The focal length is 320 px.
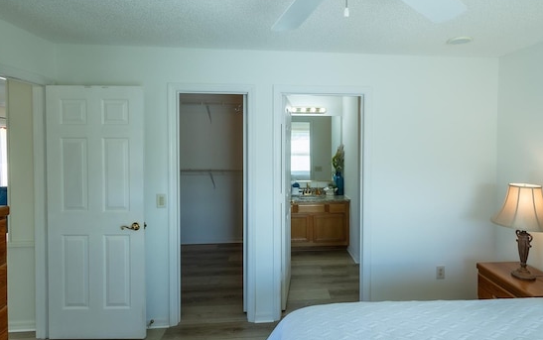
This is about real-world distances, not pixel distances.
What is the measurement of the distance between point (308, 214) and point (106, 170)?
2.83 meters

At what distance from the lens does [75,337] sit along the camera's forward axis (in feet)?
8.16

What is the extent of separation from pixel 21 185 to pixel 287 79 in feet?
7.72

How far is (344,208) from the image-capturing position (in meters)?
4.62

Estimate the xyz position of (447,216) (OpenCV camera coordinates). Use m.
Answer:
(1.61, 0.43, 2.89)

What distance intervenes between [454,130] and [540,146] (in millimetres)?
636

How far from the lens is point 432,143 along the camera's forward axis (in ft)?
9.38

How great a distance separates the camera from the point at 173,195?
2.70 meters

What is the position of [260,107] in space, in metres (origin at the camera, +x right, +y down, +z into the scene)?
(-0.09, -0.53, 2.74)

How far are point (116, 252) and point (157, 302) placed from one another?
57 centimetres

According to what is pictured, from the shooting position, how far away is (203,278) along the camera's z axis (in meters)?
3.77

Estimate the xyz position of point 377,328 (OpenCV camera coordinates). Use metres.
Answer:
(0.47, 0.71, 1.39)

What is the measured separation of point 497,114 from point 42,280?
13.5 ft

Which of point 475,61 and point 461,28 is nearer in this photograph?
point 461,28

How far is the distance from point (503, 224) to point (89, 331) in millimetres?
3209

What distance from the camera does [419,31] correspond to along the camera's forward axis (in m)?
2.27

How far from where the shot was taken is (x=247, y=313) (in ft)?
9.17

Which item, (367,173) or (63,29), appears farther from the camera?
(367,173)

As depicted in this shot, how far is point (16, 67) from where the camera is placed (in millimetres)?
2247

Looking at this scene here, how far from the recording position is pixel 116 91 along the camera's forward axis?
8.17 ft

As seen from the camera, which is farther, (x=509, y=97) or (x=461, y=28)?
(x=509, y=97)
